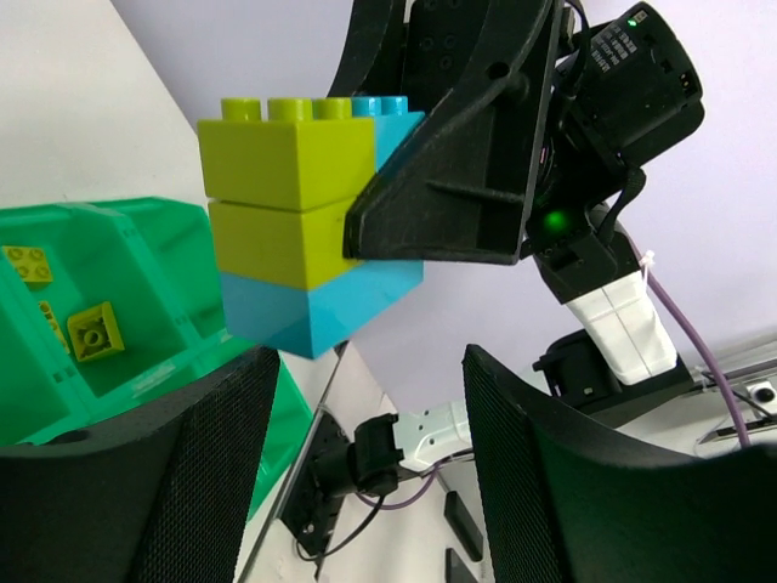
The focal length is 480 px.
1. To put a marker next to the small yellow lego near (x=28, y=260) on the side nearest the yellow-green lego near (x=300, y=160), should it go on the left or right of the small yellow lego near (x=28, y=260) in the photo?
right
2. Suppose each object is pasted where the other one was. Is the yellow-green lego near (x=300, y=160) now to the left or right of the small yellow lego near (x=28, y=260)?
left
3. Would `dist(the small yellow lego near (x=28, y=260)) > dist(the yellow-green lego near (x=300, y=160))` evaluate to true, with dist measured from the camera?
yes
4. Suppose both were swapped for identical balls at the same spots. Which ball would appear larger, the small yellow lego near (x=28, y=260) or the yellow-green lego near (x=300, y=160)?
the yellow-green lego
